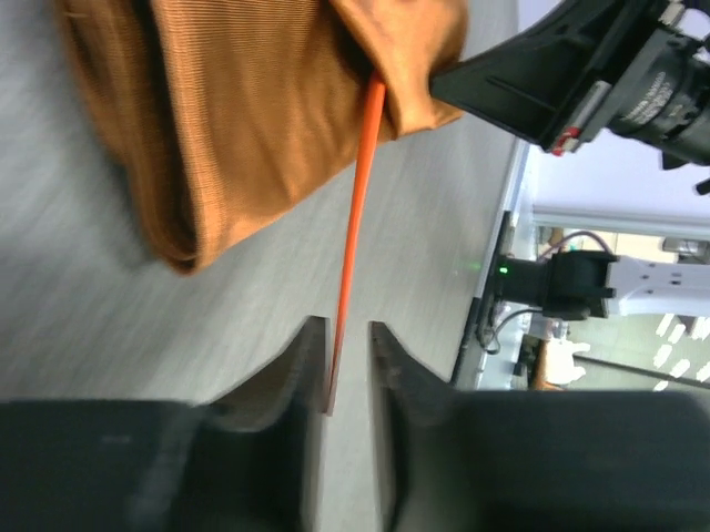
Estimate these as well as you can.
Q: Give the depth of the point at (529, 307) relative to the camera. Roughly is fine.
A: about 63 centimeters
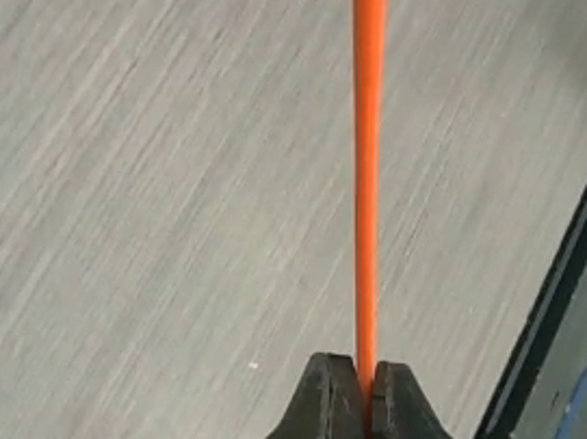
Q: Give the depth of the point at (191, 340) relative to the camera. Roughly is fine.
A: about 27 centimeters
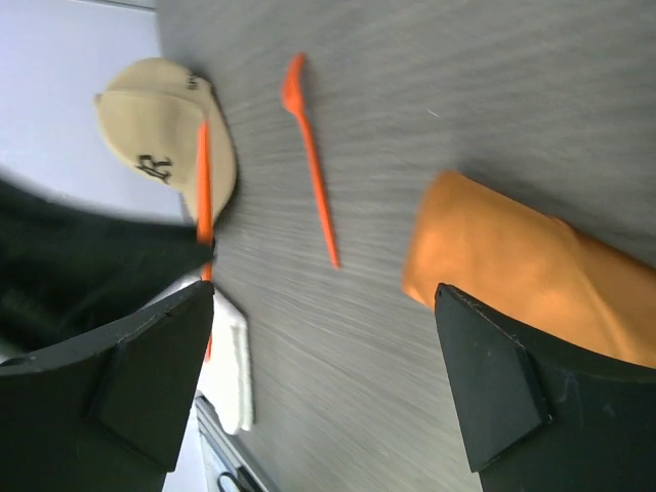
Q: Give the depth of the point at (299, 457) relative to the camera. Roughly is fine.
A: about 46 centimeters
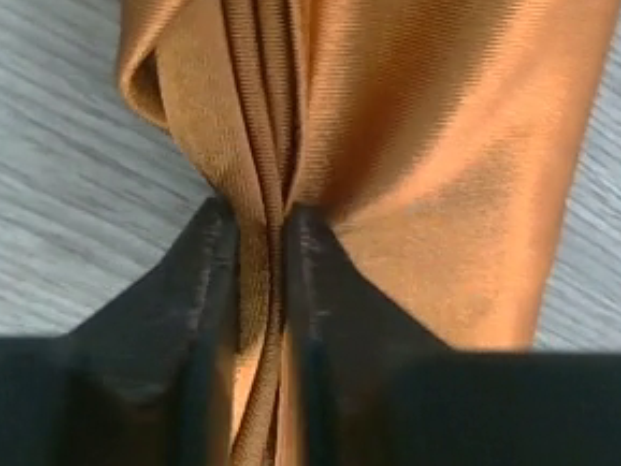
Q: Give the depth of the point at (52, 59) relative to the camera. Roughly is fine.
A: about 13 centimeters
